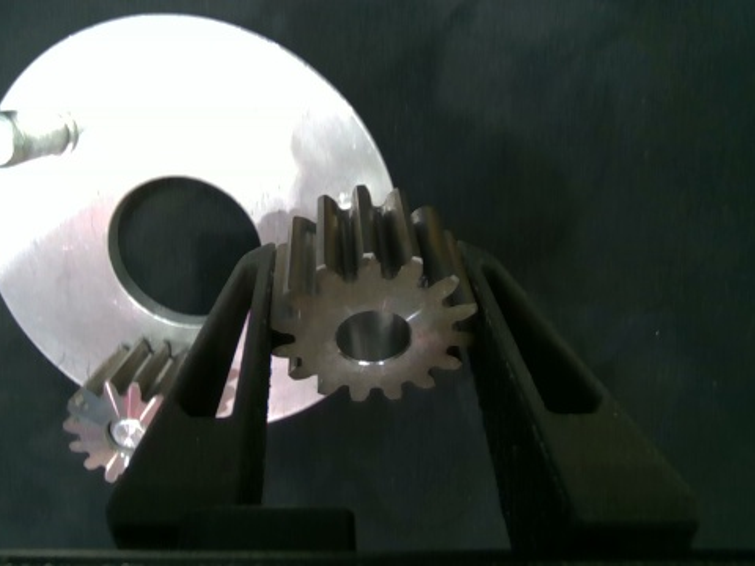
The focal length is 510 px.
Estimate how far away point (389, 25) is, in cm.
14.0
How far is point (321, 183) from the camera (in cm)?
15.5
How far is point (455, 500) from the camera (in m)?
0.204
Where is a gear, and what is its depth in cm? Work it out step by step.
Location: (367, 319)
Endpoints: (369, 394), (380, 206)
Span in the image = √((380 − 369)² + (394 − 206)²) = 188 px
Actual span ≈ 4.1 cm
Depth = focal length × actual span / span in the image = 510 × 4.1 / 188 = 11.1 cm
